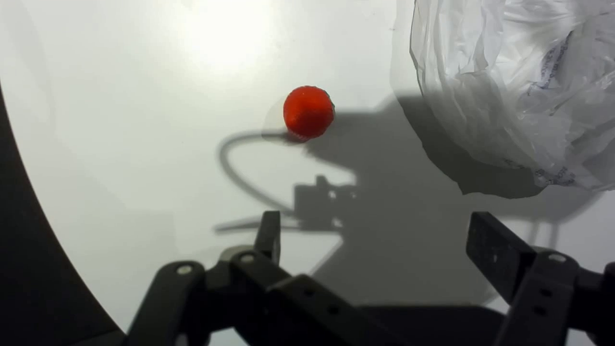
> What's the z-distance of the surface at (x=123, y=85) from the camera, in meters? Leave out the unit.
0.321
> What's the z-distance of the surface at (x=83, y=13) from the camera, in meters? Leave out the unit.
0.303
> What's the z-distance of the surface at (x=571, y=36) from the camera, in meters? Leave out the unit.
0.307
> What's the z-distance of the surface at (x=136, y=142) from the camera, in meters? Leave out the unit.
0.336
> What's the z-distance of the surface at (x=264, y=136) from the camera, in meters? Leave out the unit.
0.338
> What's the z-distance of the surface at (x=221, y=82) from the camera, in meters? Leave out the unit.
0.322
